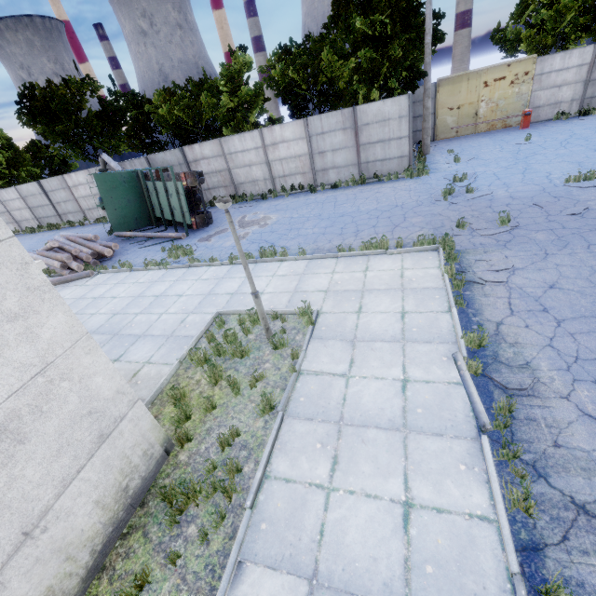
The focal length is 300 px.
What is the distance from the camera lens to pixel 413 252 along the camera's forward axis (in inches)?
359

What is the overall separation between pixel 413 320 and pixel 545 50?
31997 mm

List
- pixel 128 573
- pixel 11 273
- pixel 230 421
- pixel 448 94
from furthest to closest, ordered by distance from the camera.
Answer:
pixel 448 94 > pixel 230 421 > pixel 128 573 > pixel 11 273

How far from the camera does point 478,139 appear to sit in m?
20.1

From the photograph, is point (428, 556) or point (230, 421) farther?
point (230, 421)

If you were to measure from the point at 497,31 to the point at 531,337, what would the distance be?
1528 inches

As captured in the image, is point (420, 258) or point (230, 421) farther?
point (420, 258)

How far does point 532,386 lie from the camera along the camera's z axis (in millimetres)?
4738

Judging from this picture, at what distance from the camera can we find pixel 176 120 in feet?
67.3

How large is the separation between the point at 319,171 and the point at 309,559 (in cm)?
1808

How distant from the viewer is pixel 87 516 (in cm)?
377

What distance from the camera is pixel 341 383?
5.59 metres

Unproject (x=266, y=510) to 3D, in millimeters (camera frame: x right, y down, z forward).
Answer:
(-426, 2904, 4066)

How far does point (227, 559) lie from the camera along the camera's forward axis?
371cm

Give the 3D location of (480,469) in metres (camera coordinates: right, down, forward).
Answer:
(2.41, 2.27, 3.94)

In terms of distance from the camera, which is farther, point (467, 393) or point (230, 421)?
point (230, 421)

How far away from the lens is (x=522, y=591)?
2879 millimetres

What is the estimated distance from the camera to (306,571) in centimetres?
345

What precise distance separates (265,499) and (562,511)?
3.59m

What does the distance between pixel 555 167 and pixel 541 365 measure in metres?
12.3

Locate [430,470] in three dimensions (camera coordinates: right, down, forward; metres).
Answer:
(1.80, 2.35, 4.05)

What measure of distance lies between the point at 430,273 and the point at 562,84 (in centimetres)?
2185

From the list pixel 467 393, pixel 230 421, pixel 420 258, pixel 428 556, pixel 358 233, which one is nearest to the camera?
pixel 428 556
